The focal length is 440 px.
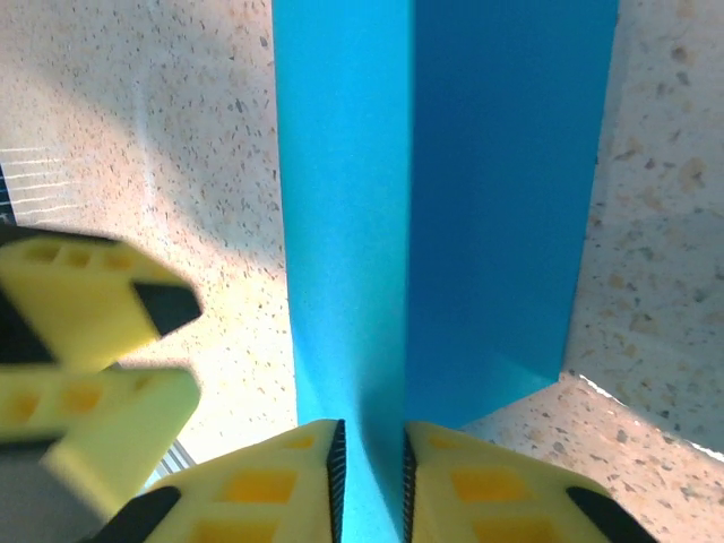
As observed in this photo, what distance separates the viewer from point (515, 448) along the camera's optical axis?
0.118 metres

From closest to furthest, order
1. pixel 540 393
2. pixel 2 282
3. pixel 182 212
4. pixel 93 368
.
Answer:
pixel 540 393 → pixel 2 282 → pixel 93 368 → pixel 182 212

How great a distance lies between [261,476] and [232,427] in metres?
0.200

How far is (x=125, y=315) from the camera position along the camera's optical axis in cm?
15.9

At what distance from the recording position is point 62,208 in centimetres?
38.5

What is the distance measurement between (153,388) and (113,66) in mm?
193

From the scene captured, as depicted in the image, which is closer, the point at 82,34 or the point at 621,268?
the point at 621,268

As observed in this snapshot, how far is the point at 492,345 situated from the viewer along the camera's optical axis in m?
0.089

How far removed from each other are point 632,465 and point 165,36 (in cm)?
21.9

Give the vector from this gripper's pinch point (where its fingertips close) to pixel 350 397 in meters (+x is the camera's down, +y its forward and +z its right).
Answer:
(-0.007, 0.008, -0.004)

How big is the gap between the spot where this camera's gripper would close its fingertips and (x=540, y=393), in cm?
4.5

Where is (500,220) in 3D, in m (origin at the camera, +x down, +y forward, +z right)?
(-0.010, 0.079, 0.025)

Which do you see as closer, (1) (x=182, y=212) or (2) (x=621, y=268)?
(2) (x=621, y=268)

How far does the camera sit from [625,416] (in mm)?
95

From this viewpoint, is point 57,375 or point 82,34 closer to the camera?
point 57,375

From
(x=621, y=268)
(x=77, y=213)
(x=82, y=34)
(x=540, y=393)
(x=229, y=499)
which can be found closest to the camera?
(x=229, y=499)

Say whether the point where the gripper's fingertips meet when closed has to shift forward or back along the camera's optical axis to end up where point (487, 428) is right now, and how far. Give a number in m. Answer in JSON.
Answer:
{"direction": "forward", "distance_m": 0.029}

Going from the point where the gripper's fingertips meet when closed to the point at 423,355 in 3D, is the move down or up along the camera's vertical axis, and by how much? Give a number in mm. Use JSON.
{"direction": "up", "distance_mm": 20}

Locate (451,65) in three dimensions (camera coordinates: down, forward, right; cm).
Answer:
(-3.2, 6.6, 1.3)

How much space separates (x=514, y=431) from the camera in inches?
4.58

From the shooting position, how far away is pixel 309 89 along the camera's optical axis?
0.305 feet

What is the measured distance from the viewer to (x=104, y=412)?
0.108m

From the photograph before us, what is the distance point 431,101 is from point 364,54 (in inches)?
0.63

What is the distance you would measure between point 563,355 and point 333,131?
7.1 centimetres

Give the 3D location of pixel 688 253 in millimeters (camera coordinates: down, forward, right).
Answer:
(-4, 79, 58)

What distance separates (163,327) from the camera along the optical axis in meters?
0.167
